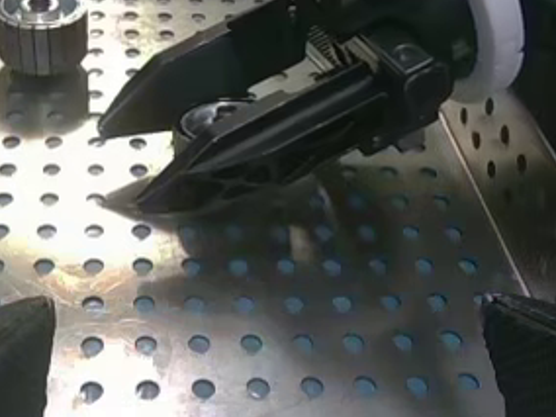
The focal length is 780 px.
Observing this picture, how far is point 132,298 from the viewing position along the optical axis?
0.734 ft

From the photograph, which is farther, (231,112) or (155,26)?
(155,26)

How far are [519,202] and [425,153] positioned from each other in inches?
1.85

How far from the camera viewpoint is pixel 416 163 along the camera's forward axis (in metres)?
0.290

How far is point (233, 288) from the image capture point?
23.3 centimetres

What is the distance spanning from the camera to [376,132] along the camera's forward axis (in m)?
0.247

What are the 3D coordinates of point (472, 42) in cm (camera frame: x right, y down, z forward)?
(5.6, -4.8, 23.4)

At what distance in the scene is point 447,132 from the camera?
307 millimetres

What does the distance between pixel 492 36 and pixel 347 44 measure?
4.1 centimetres

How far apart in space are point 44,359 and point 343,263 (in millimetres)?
158

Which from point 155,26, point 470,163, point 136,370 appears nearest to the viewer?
point 136,370

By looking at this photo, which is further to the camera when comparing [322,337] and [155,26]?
[155,26]

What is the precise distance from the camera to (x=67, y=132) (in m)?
0.275

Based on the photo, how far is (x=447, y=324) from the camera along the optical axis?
23.5cm

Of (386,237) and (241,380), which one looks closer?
(241,380)

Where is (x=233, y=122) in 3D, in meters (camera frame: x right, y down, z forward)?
(-0.014, -0.026, 0.236)

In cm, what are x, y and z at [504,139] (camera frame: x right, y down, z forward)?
(7.5, -2.2, 27.0)

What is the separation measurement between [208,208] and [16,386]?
0.557 feet

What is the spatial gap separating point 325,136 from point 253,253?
0.043 meters

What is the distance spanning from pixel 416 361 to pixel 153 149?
0.384ft

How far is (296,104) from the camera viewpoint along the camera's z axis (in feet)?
0.767

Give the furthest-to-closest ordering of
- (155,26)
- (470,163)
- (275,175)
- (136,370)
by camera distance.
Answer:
(155,26) > (470,163) > (275,175) > (136,370)

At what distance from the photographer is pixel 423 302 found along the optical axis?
0.240 metres
